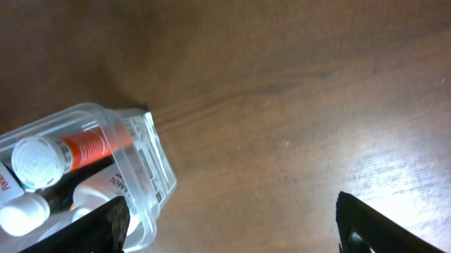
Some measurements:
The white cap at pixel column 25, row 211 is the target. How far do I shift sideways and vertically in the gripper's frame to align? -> 16.4 centimeters left, then 7.2 centimeters down
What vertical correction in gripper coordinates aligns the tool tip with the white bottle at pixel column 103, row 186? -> 6.0 centimeters down
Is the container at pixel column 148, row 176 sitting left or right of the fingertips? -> left
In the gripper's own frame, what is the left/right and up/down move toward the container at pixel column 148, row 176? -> 7.2 centimeters left, then 6.2 centimeters down
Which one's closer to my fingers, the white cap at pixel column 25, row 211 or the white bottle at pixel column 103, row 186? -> the white bottle
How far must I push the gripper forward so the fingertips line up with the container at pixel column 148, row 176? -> 10.5 centimeters
